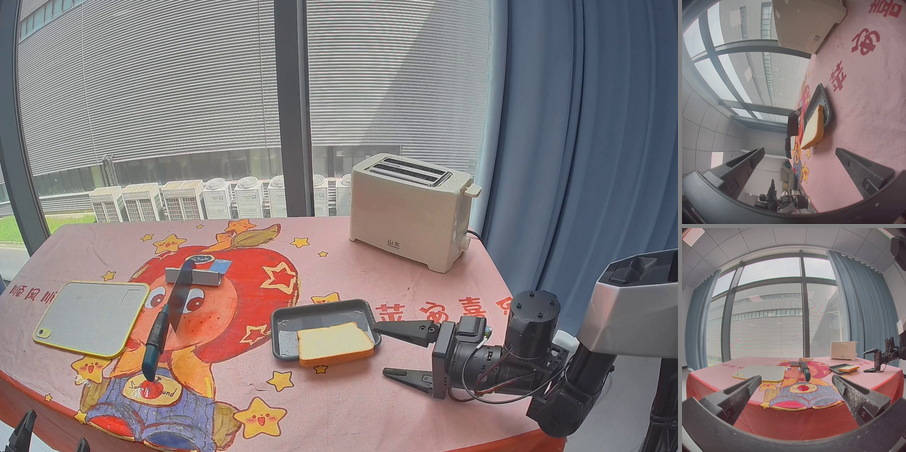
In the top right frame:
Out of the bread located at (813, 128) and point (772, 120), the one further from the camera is point (772, 120).
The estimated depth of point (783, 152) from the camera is 3.6m.
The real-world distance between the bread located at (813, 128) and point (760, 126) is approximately 3.0m.
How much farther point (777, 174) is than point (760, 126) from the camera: 0.6m.
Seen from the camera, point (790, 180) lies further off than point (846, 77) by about 2.8m.
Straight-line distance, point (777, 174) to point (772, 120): 3.1m.
